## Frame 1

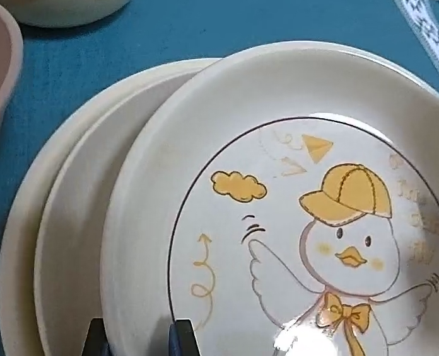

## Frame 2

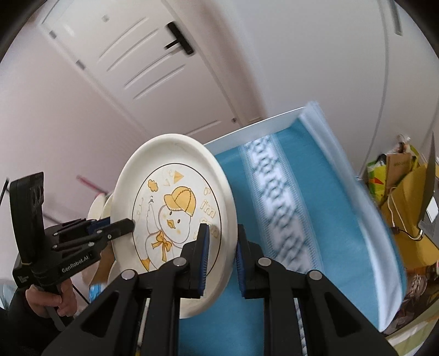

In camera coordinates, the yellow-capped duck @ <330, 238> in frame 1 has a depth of 15.9 centimeters.
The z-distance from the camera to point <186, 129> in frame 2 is 137.4 centimeters.
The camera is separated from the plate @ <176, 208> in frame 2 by 15.7 centimeters.
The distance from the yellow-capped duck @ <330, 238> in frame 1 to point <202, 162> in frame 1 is 6.3 centimeters.
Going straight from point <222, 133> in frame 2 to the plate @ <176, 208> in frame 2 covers 137.2 centimeters.
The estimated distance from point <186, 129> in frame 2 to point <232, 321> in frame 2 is 140.6 centimeters.
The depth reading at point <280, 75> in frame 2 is 30.5 centimeters.
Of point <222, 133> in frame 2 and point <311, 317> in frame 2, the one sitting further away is point <222, 133> in frame 2.
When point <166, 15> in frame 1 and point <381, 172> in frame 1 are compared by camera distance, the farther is point <166, 15> in frame 1.
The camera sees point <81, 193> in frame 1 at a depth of 12.9 centimeters.
